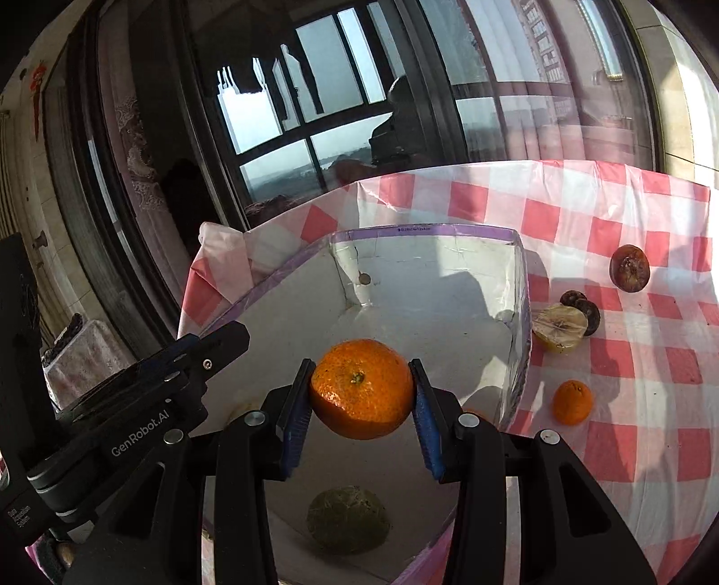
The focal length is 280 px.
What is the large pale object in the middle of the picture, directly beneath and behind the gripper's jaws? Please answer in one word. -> Box
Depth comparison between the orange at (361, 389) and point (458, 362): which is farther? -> I'd go with point (458, 362).
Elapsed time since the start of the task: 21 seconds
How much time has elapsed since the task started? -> 21 seconds
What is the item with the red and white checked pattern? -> A checked tablecloth
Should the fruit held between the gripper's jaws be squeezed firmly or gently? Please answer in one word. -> Gently
